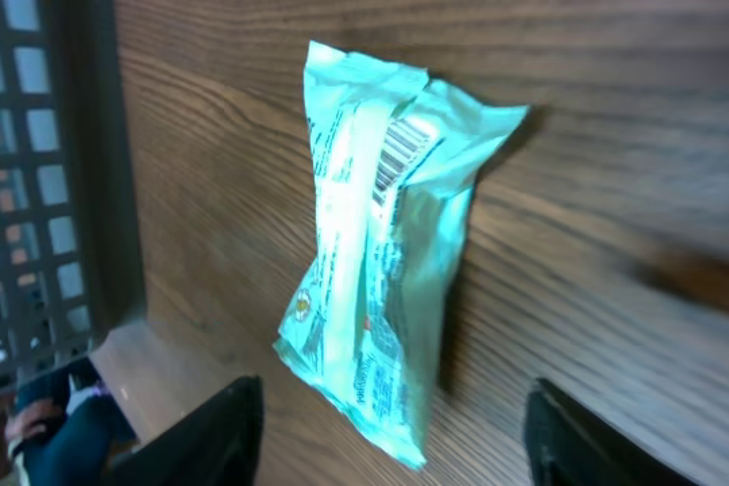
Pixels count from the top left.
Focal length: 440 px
What left-right and up-down translation of the end effector aligns it with the teal packet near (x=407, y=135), leaving depth alone? Use metres. Number only. Use signs: + is right and up.

+0.004, +0.048

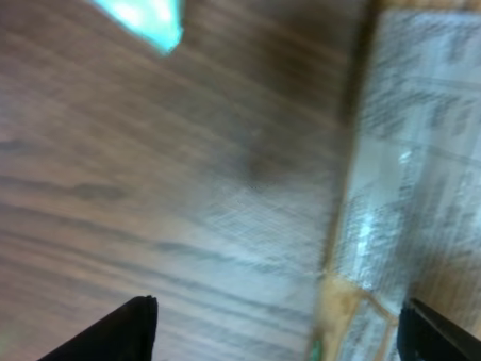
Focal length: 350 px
What left-right and up-down translation of the end effector aligns it with the teal packet, leaving depth alone? Use metres. Number only. Use signs: + is right and up.

-0.035, +0.075

